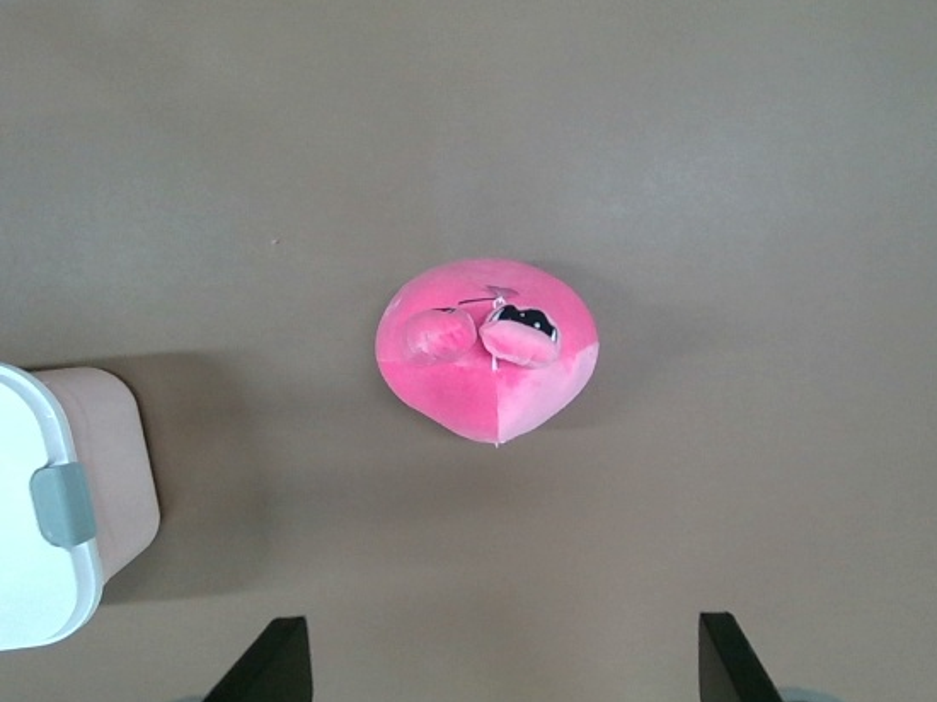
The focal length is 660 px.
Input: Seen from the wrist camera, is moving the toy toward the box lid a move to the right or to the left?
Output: left
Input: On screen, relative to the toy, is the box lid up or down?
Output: down
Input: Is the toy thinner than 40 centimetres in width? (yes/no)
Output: yes
